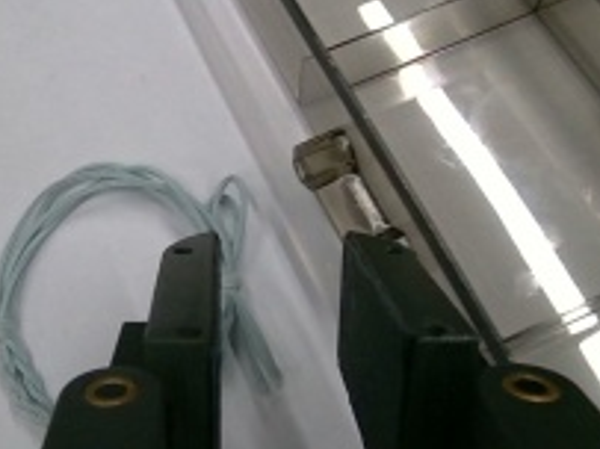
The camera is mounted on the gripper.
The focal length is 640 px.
Operator: Compute the norm of the vector from the surface at (10, 101) to the surface at (81, 45).
Robot: Measured point to point, the surface at (10, 101) and the surface at (81, 45) are 0.9 in apart.
Operator: Roughly how far is the surface at (323, 113) from the surface at (338, 57) in the actual scene?
Robot: Between the surface at (323, 113) and the surface at (338, 57), the distance is 0.7 in.
Operator: Check whether the distance from the camera to the surface at (264, 228) exceeds 4 in.
Robot: Yes.
Operator: Given the surface at (190, 406) and the surface at (81, 45), return the one farther from the camera.
Robot: Checking the surface at (190, 406) against the surface at (81, 45), the farther from the camera turns out to be the surface at (81, 45).
Operator: Let me check the distance from the surface at (264, 228) to the surface at (190, 406).
Robot: The surface at (190, 406) lies at a distance from the surface at (264, 228) of about 3.1 in.
Operator: the depth at the surface at (338, 57)?
Robot: From the lens, the surface at (338, 57) is about 6.6 in away.
